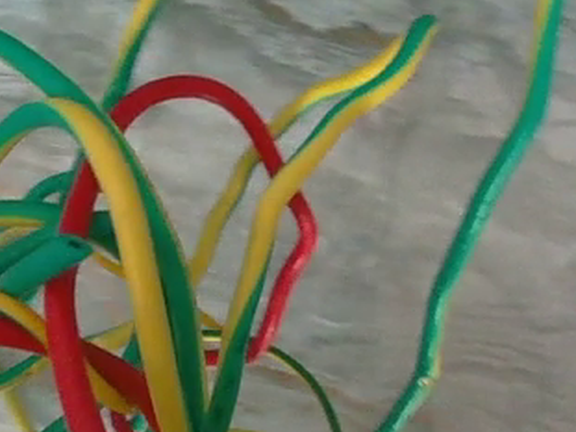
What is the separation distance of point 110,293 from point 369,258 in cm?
5.5

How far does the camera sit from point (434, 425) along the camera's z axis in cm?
14.8

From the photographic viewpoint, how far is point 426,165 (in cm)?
15.2

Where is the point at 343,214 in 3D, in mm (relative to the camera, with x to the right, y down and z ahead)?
(11, 0, 152)

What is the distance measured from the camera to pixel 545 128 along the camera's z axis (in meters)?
0.153

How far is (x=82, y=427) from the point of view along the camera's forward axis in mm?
59

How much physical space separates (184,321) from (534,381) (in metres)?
0.096

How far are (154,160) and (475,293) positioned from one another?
0.071 metres

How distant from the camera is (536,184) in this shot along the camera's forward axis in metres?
0.152

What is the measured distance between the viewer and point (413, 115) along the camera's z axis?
0.153 metres

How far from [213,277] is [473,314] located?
52 millimetres

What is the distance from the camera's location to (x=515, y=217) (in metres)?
0.151

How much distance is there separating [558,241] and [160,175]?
0.265ft

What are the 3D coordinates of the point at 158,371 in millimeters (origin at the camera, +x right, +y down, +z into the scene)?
(-12, 14, 66)

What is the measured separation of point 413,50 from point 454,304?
2.05 inches

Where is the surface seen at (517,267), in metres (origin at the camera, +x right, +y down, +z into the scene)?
(0.044, 0.010, 0.150)

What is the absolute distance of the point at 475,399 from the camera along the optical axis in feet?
0.485

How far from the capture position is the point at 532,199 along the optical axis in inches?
5.96
